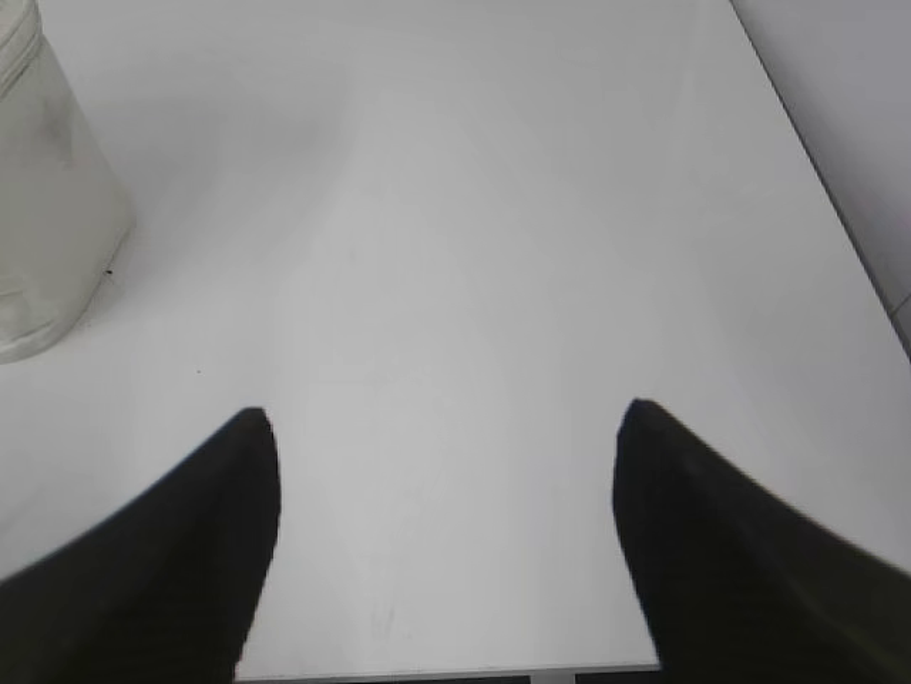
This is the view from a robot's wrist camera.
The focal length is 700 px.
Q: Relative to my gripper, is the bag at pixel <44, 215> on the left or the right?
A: left
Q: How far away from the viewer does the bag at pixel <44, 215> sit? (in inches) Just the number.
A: 12.7
